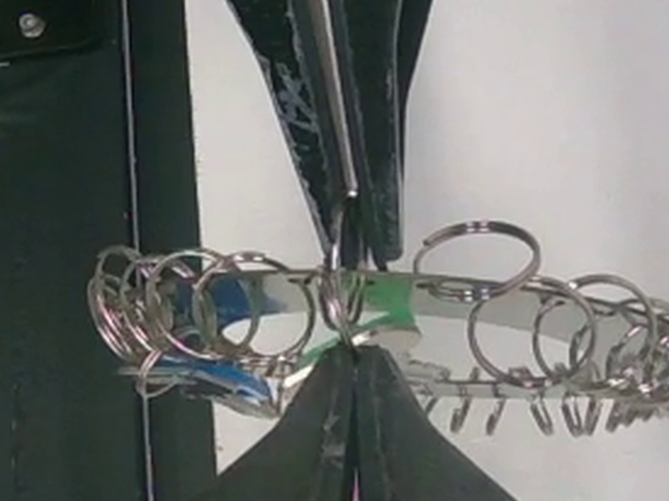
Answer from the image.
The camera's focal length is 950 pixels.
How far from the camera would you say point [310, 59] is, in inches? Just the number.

5.6

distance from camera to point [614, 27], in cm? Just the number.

51.2

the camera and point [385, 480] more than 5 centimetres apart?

yes

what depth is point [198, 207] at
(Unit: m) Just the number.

0.505

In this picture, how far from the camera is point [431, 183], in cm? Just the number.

49.5

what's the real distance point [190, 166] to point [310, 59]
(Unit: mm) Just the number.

378

